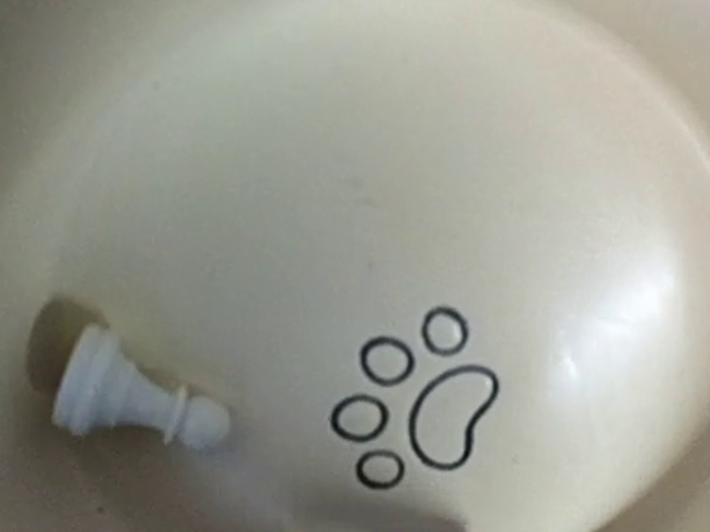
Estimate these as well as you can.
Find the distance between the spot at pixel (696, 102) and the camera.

69 mm

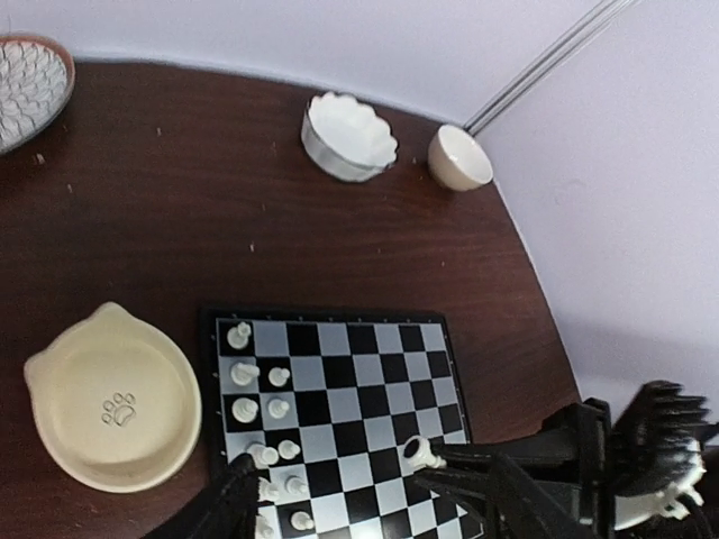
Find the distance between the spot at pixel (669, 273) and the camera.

503 mm

